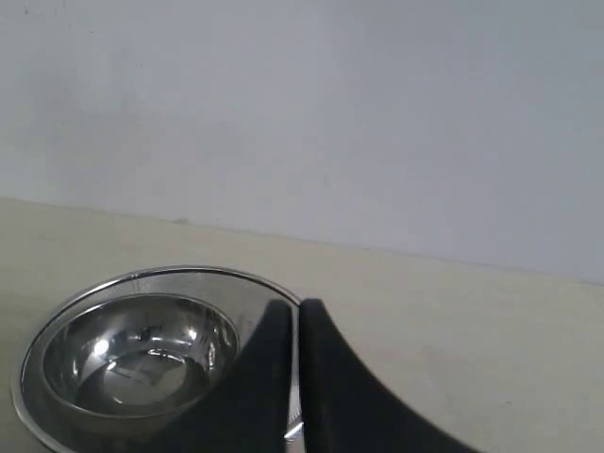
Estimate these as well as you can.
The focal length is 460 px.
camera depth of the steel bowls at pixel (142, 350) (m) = 0.346
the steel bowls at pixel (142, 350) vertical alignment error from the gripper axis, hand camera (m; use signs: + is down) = 0.148
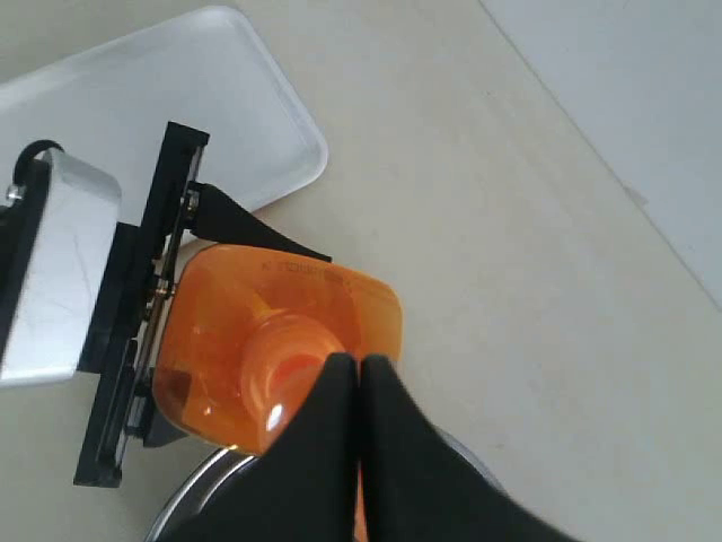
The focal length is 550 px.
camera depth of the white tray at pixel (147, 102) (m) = 0.443
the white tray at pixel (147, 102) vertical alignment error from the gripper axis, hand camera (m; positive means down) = -0.026
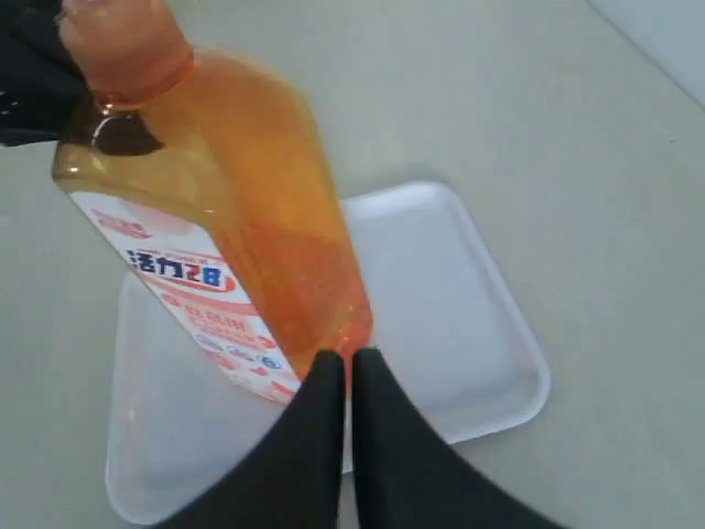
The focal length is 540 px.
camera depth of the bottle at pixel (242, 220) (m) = 0.184
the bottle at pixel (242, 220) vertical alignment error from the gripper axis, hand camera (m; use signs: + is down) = -0.015
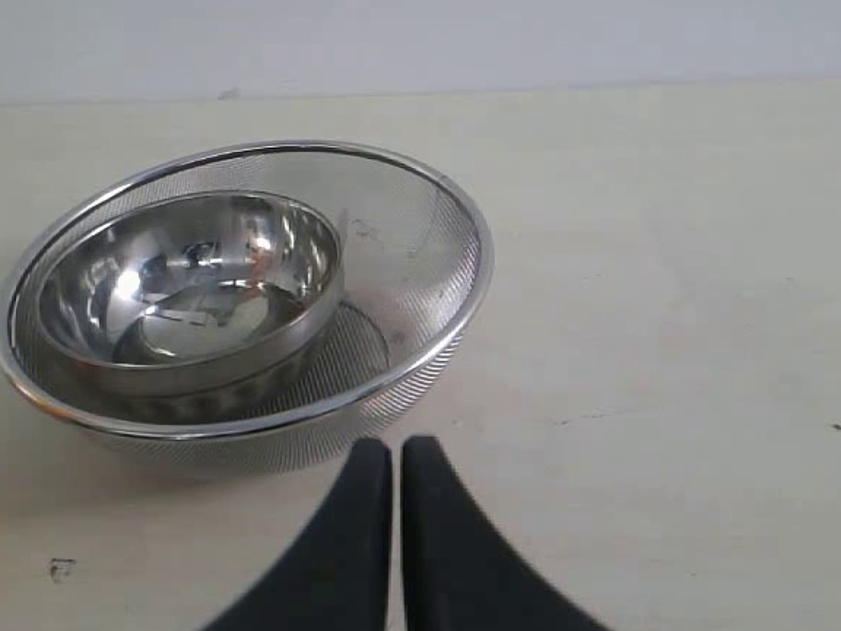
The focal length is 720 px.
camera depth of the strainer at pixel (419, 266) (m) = 0.347
